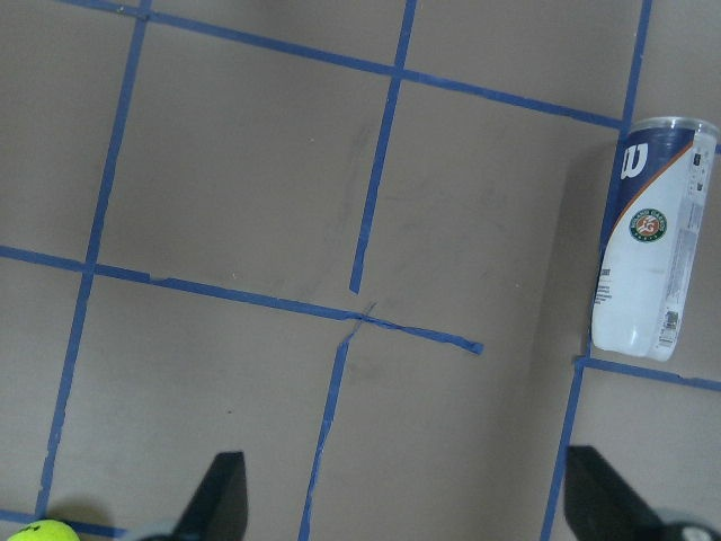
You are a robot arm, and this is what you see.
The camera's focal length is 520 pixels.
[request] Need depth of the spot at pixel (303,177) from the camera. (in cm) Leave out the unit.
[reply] 49.9
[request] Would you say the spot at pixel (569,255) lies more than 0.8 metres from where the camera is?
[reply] nope
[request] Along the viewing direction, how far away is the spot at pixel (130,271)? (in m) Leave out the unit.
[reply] 0.484
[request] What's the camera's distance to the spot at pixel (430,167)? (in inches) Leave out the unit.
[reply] 20.1
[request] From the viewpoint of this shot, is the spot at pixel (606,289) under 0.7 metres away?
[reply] yep
